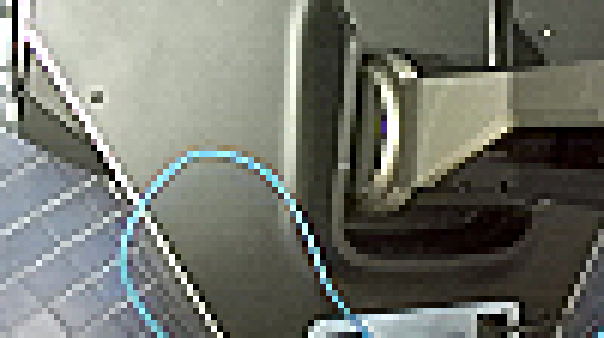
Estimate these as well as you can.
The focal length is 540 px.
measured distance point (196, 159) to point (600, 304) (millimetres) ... 964
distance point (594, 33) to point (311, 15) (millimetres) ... 337
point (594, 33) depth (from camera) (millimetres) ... 558
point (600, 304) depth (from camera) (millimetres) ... 1037
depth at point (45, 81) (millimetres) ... 388
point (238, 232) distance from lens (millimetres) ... 418
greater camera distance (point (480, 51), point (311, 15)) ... point (480, 51)
